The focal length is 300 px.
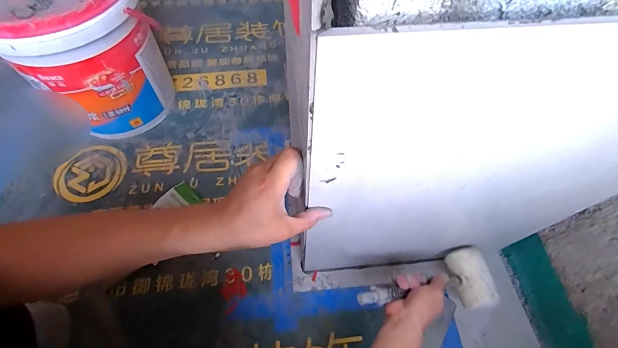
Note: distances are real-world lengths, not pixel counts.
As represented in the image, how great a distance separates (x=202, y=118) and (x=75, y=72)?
295 millimetres

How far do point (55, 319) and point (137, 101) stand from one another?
48.9cm

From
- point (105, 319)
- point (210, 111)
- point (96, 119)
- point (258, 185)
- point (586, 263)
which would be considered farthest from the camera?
point (210, 111)

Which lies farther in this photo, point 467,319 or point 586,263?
point 467,319

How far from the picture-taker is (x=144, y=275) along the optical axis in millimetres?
640

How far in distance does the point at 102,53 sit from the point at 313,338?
702mm

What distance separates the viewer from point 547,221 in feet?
1.66

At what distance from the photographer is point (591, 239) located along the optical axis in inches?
19.13

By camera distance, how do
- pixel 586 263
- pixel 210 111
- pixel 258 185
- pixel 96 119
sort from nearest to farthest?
1. pixel 258 185
2. pixel 586 263
3. pixel 96 119
4. pixel 210 111

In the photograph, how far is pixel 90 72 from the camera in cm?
62.2

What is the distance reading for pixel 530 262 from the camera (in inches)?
24.77

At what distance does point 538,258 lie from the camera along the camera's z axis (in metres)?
0.61

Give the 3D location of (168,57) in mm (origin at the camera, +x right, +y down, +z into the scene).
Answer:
(-447, -370, 967)

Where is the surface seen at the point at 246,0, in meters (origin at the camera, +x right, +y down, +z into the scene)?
(-0.231, -0.640, 1.124)

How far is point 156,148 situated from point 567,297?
93.7 centimetres

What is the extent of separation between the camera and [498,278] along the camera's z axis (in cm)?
65.3

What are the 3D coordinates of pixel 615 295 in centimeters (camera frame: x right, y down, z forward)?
(46.4, 18.3, 46.1)

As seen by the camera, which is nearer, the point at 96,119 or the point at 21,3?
the point at 21,3

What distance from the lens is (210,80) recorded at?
918mm

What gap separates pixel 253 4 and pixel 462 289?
1.14 m

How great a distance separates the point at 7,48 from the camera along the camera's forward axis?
0.53 metres

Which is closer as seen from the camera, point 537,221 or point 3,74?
point 537,221

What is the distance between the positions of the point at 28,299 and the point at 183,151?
0.53 m
